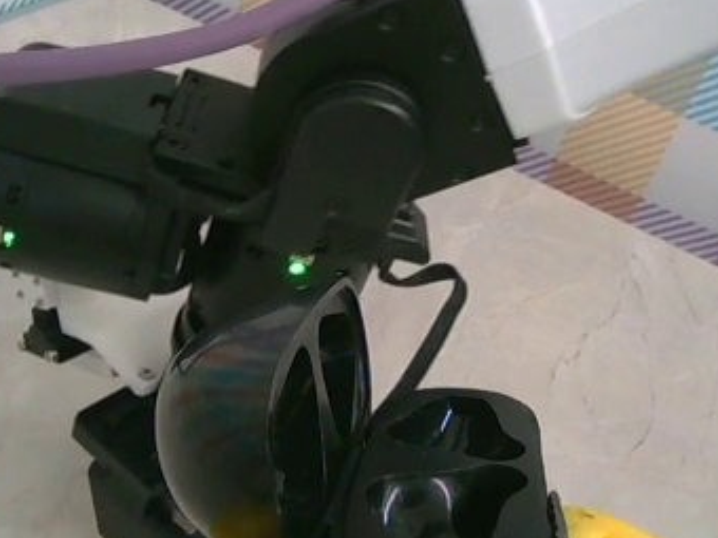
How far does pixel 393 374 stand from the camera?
49.9 cm

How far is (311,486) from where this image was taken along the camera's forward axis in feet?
0.256

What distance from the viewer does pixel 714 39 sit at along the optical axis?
0.208m

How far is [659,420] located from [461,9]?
39.1cm

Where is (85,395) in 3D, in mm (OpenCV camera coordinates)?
(-141, 66, 445)

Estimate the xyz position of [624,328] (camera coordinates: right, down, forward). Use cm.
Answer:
(18.9, 4.2, 57.8)

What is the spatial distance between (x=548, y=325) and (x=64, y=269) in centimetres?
37.8

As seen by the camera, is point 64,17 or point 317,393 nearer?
point 317,393

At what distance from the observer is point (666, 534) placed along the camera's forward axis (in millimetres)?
449

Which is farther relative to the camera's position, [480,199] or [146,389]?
[480,199]

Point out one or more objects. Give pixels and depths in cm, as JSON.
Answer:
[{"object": "charging case", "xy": [444, 528], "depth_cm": 8.2}]

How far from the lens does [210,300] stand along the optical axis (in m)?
0.277

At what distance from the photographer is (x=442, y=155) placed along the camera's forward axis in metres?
0.224

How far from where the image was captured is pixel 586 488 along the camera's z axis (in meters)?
0.463

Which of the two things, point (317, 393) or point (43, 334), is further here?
point (43, 334)

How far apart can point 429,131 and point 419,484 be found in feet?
0.483

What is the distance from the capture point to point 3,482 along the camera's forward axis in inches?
15.76

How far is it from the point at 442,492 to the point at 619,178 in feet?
2.327
